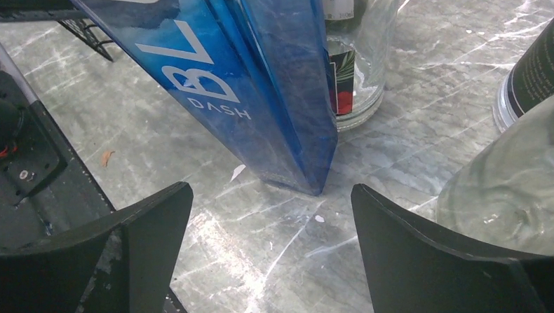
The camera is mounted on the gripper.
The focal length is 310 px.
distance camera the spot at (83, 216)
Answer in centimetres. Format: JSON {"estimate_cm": 31.1}
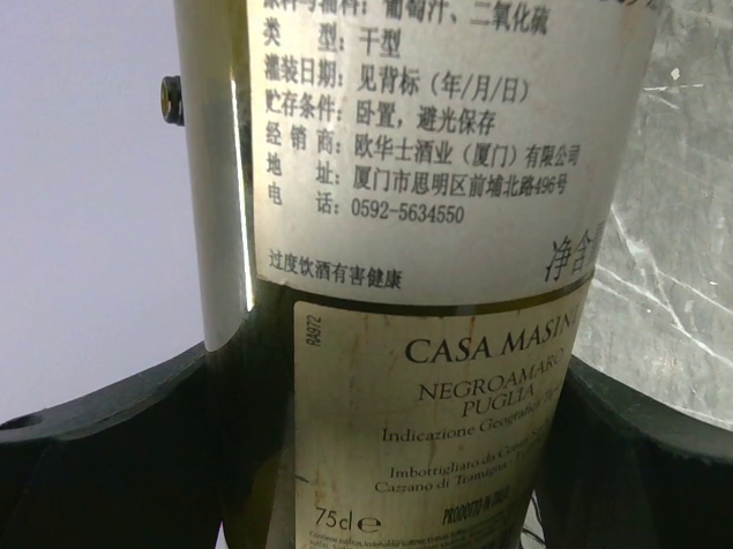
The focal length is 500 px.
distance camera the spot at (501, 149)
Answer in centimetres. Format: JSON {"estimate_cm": 5.9}
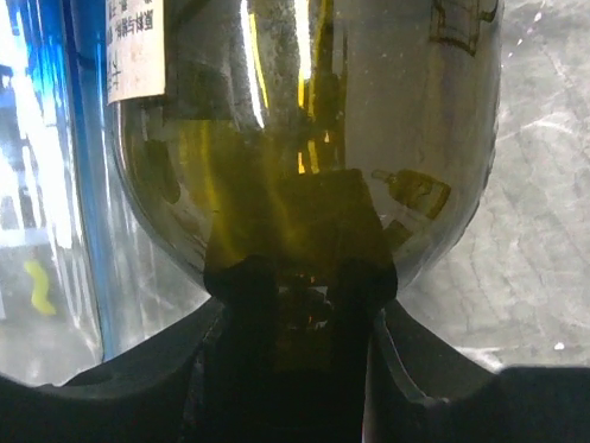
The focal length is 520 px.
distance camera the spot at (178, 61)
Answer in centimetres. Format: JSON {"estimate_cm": 9.0}
